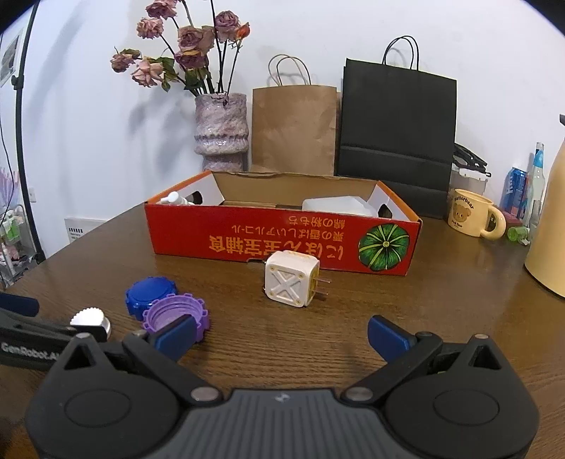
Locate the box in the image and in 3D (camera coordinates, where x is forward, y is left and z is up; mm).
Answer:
(282,239), at (285, 1, 16)

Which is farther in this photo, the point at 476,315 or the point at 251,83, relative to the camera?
the point at 251,83

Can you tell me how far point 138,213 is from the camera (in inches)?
18.53

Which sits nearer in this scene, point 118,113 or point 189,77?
point 189,77

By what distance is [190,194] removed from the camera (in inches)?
15.50

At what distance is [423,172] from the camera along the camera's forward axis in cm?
47.8

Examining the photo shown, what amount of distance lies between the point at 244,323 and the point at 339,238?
13.4 cm

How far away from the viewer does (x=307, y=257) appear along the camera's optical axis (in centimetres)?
24.3

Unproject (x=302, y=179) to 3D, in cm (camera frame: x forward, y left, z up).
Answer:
(47.1, -3.5, 13.9)

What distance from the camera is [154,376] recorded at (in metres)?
0.063

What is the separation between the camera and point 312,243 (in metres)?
0.283

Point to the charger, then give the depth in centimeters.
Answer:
[291,279], 22.8 centimeters

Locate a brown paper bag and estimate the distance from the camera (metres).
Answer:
[292,128], 0.545 metres

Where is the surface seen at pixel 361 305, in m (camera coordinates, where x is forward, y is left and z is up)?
(0.244, -0.076, -0.049)

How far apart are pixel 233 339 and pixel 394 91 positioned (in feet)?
1.753

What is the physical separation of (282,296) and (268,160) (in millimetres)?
444

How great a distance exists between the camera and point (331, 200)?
12.99 inches

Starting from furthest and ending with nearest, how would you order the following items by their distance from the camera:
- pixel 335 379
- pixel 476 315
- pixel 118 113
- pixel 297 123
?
pixel 118 113, pixel 297 123, pixel 476 315, pixel 335 379

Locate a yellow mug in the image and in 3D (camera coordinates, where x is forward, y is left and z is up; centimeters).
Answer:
(471,217), at (41.7, -37.1, 7.5)

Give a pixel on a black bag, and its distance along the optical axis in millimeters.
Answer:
[397, 133], 463 millimeters

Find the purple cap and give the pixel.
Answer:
[170, 316]

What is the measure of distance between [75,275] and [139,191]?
610 millimetres

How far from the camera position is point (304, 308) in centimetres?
23.8
